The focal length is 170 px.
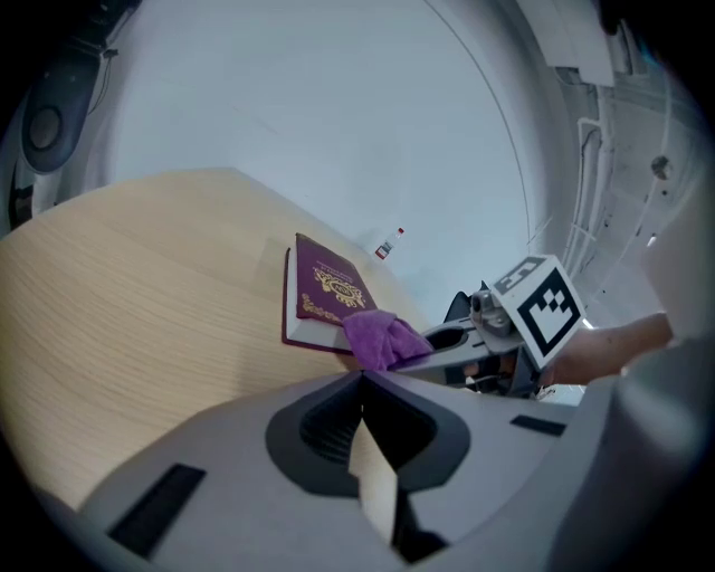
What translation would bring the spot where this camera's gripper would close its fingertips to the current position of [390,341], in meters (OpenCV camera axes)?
(0.026, 0.003, 0.051)

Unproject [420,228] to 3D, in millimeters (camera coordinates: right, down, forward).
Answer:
(410, -360, 1004)

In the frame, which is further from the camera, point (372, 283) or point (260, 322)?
point (372, 283)

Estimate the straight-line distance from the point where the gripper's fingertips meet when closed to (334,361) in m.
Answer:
0.093

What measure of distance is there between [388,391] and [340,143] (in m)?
0.897

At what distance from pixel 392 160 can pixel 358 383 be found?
37.77 inches

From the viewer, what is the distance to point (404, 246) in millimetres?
1054

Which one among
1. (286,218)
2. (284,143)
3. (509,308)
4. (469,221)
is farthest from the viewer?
(469,221)

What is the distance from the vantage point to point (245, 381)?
0.105 metres

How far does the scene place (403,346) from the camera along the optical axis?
158 mm

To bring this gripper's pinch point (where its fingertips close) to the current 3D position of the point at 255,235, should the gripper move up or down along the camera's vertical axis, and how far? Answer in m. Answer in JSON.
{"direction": "up", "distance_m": 0.146}

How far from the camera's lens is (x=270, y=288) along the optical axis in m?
0.209

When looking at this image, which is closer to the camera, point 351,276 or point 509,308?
point 509,308

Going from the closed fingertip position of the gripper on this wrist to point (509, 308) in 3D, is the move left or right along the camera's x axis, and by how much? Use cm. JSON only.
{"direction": "right", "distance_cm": 11.6}

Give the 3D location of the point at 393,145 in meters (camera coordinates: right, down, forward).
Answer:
(0.186, -0.692, 0.685)

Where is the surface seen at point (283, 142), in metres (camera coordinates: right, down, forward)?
(-0.315, -0.615, 0.562)

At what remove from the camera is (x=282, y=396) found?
0.067 m

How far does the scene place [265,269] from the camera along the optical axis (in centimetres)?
22.9

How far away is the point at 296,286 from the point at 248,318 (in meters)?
0.060

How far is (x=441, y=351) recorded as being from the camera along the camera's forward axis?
0.492 feet

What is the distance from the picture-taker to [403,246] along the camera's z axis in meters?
1.051

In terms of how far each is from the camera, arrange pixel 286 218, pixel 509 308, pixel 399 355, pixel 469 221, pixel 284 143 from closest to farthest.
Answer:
pixel 509 308 < pixel 399 355 < pixel 286 218 < pixel 284 143 < pixel 469 221

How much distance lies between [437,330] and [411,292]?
1170 mm

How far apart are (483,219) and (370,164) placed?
1008mm

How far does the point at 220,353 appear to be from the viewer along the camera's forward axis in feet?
0.347

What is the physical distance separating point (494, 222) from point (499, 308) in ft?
5.053
